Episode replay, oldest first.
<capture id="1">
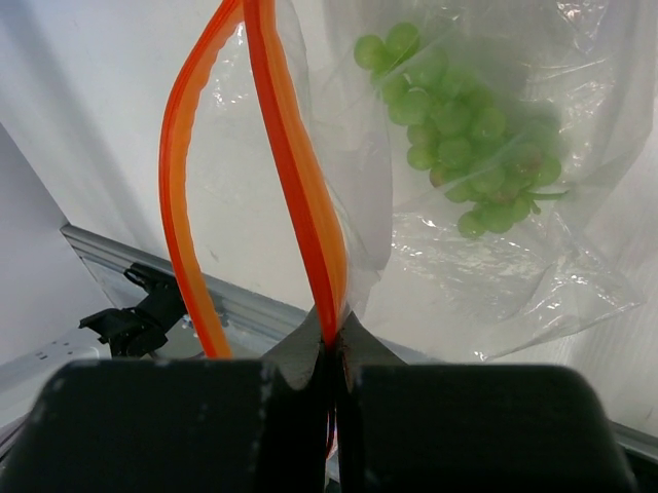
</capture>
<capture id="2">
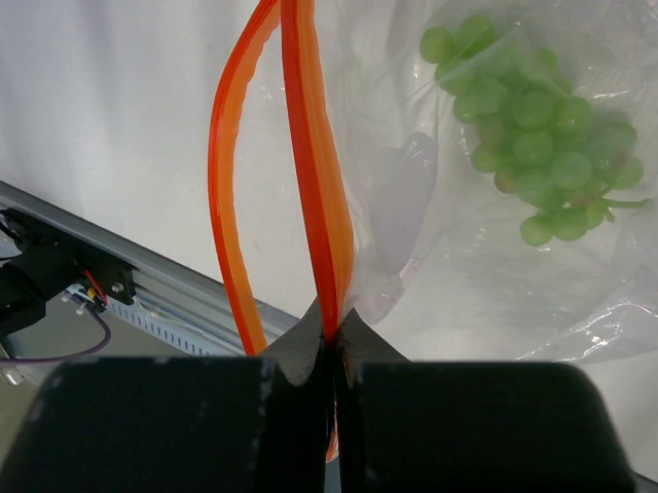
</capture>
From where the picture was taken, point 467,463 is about 2.7 cm away.
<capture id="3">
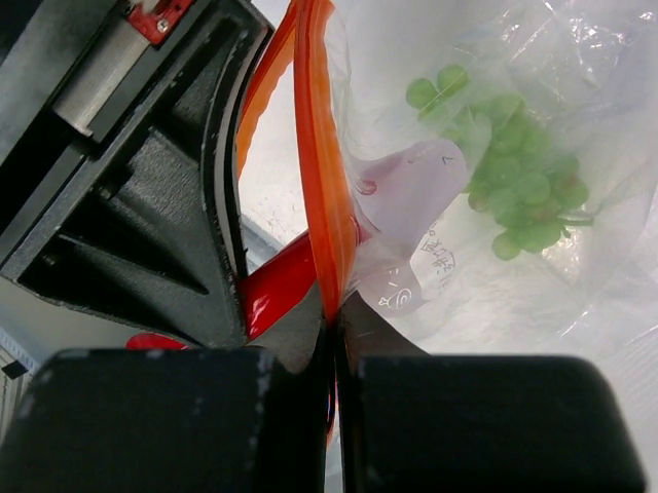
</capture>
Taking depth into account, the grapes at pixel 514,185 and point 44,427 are 30.8 cm apart.
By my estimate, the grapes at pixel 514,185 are 29.0 cm from the camera.
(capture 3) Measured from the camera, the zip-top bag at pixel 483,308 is 33.1 cm away.
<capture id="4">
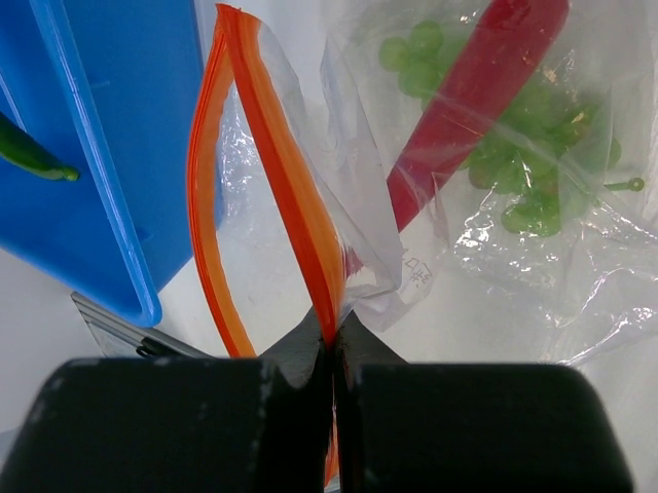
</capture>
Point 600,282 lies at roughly 26.6 cm from the camera.
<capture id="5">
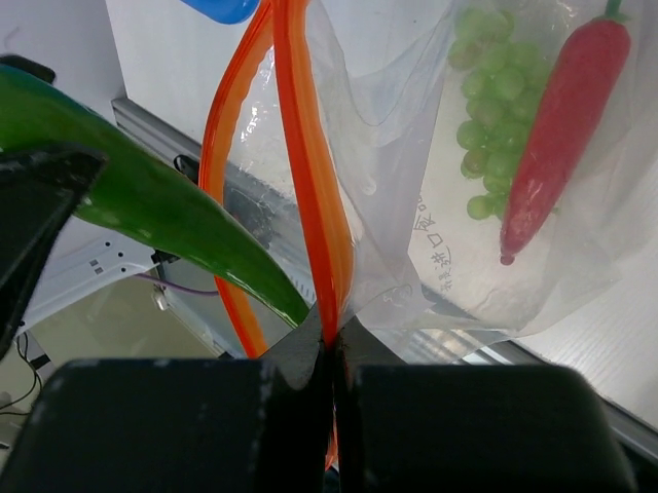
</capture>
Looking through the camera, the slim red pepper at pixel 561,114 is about 24.4 cm away.
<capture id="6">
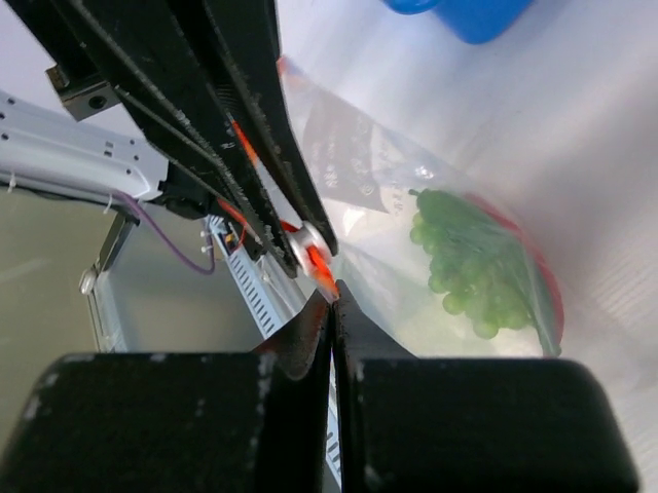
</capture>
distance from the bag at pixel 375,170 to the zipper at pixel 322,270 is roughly 34.6 cm
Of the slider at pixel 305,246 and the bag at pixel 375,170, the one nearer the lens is the slider.
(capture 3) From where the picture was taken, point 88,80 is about 10.3 cm away.
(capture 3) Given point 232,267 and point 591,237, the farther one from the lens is point 591,237.
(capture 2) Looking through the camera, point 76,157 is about 40.0 cm away.
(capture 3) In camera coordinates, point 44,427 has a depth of 2.9 cm.
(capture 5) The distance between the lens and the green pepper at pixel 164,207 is 13.4 cm.
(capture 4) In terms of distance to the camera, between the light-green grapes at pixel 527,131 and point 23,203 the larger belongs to point 23,203.
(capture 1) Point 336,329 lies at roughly 10.1 cm from the camera.
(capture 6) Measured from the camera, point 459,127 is 40.4 cm away.
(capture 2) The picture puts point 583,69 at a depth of 22.6 cm.
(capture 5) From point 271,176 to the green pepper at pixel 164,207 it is 39.7 cm.
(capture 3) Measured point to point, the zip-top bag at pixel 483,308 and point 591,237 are 9.7 cm apart.
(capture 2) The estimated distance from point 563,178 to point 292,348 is 23.1 cm.
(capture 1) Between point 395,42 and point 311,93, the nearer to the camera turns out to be point 395,42.
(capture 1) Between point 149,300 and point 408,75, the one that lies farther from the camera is point 149,300.
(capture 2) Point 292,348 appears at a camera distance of 8.6 cm.
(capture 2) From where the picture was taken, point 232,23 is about 28.4 cm away.
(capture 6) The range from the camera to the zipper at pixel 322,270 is 13.5 cm.
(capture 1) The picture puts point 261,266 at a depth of 48.5 cm.
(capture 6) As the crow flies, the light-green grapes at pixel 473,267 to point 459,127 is 14.6 cm.
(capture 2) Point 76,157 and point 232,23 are 23.5 cm apart.
